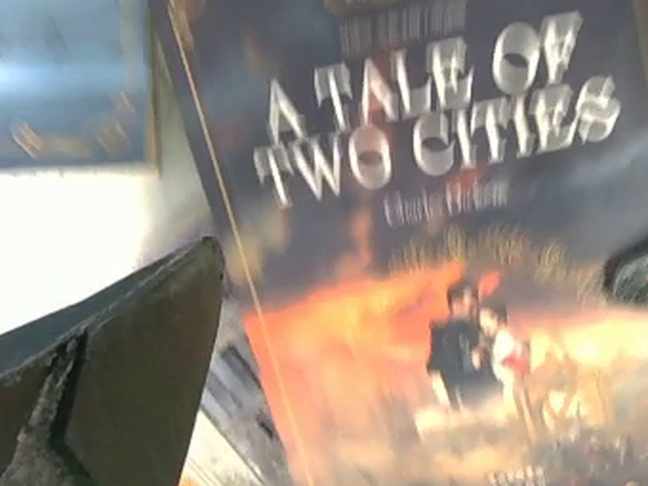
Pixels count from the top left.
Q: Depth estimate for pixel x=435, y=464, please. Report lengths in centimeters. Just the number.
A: 25.1
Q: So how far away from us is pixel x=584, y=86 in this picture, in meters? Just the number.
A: 0.199
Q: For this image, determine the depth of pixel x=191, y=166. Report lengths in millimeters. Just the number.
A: 276
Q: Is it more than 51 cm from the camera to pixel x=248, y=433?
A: no
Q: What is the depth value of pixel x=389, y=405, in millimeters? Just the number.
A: 247
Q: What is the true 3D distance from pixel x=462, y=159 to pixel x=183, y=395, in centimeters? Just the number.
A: 11.4
